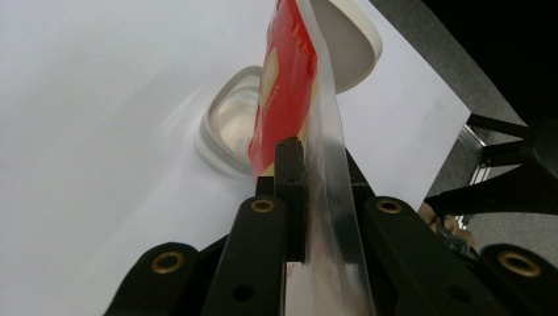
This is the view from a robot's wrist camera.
The open container @ 230,132 has a depth from the camera of 31.4 cm.
From the camera, the spot at pixel 548,225 is more distant than the spot at pixel 384,127 by 110.0 cm.
Judging by eye, the spot at pixel 387,100 is 39.1 cm from the camera.
Going straight from the spot at pixel 511,279 to the open container @ 230,132 covers 28.1 cm.
Seen from the camera, the spot at pixel 191,152 lies at a depth of 29.8 cm.
Along the camera's viewing axis, the spot at pixel 67,19 is 27.6 cm out.
In camera coordinates, the spot at pixel 511,279 has a depth of 5.6 cm.
